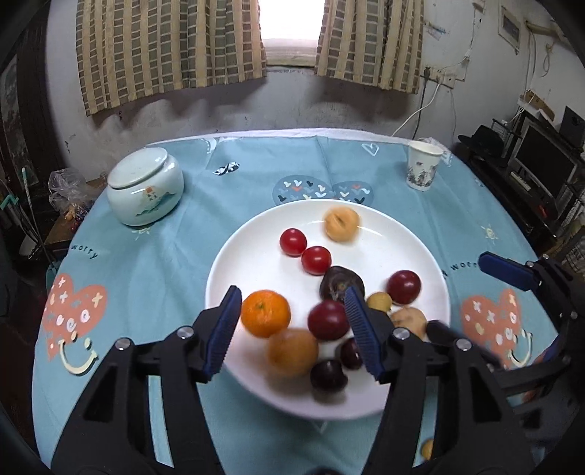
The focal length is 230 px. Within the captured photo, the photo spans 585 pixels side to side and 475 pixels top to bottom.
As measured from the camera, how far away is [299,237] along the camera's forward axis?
9.97 inches

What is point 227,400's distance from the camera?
15.2cm

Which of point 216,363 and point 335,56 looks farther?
point 335,56

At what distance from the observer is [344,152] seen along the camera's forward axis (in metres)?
0.45

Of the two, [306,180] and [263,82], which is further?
[263,82]

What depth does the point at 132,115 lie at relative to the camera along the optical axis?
2.473ft

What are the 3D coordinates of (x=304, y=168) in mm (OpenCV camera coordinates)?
(22, -117, 403)

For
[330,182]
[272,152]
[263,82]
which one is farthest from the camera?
[263,82]

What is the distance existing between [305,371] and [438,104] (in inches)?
50.15

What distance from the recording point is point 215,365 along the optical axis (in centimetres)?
7.0

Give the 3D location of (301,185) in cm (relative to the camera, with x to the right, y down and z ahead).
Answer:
(1.5, -7.6, 36.9)

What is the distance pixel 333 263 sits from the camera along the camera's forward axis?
260 millimetres

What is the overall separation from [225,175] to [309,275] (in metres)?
0.24

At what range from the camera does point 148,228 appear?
0.29 metres

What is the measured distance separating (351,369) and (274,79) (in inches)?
38.54

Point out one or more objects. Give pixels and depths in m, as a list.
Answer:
- mandarin (265, 313): 0.178 m
- blue-clothed counter (146, 277): 0.231 m
- white plate (234, 255): 0.239 m
- dark red plum (328, 320): 0.179 m

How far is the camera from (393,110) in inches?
35.23

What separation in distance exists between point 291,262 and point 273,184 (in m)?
0.16
